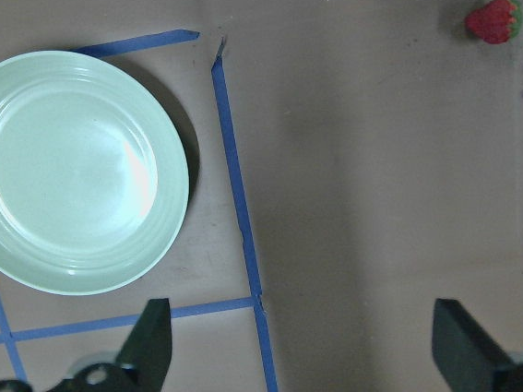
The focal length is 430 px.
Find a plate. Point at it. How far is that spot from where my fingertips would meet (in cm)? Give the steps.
Where the fingertips would meet: at (290, 325), depth ≈ 16.0 cm
Plate: at (71, 172), depth ≈ 36.0 cm
Forward = object depth - fingertip depth = 36.0 - 16.0 = 20.0 cm
Right of the fingertips ≈ -16.8 cm
Down from the fingertips ≈ -5.8 cm
Total distance = sqrt(forward^2 + right^2 + down^2) = sqrt(20.0^2 + (-16.8)^2 + (-5.8)^2) = 26.8 cm
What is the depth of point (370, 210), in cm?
37.0
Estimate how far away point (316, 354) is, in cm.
39.8
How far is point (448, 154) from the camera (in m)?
0.360
